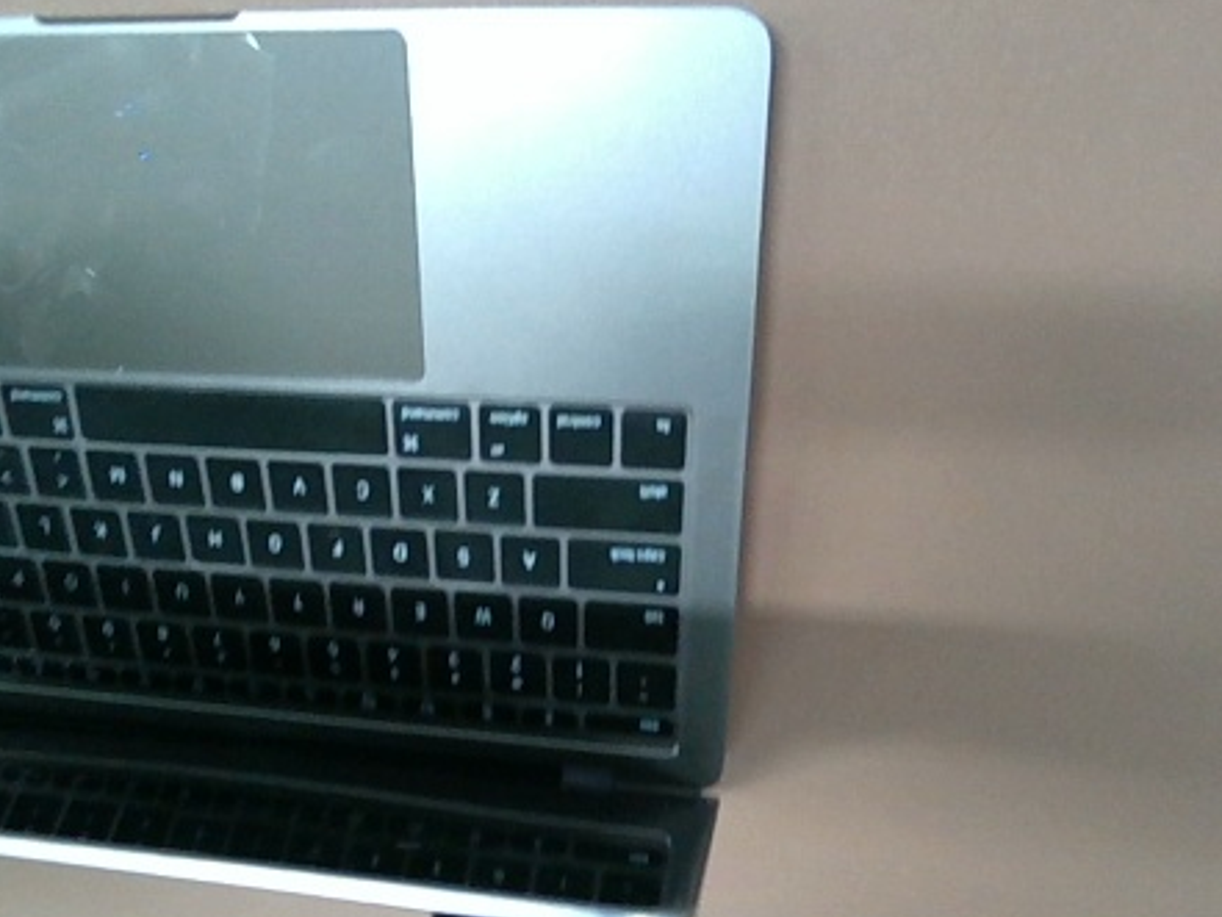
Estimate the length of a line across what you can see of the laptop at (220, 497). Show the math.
Actual span ~ 21.4 cm
Endpoints: (220, 18), (220, 882)
Span in the image = 882 - 18 = 864 px
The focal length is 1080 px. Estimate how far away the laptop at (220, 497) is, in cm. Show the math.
Distance from the camera = focal length * actual span / span in the image = 1080 * 21.4 / 864 = 26.8 cm
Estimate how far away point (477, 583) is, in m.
0.307
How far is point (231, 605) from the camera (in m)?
0.325
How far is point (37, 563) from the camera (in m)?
0.332
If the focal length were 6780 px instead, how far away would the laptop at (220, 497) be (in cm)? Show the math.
Distance from the camera = focal length * actual span / span in the image = 6780 * 21.4 / 864 = 167.9 cm
